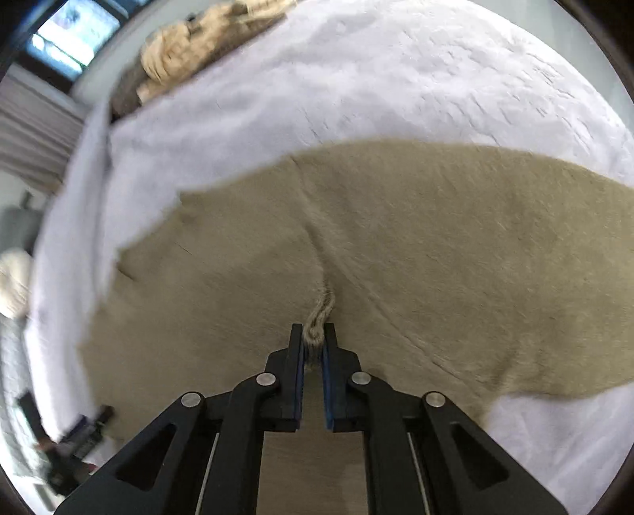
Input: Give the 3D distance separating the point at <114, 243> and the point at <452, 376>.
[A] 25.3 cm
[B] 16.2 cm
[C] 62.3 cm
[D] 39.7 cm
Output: [D] 39.7 cm
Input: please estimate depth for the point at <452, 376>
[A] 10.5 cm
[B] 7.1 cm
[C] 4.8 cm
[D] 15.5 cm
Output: [A] 10.5 cm
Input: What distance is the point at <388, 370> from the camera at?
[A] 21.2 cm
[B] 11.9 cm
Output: [B] 11.9 cm
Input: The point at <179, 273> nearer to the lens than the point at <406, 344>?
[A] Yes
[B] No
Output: [B] No
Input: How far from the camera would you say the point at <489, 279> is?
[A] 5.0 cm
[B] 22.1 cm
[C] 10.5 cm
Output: [C] 10.5 cm
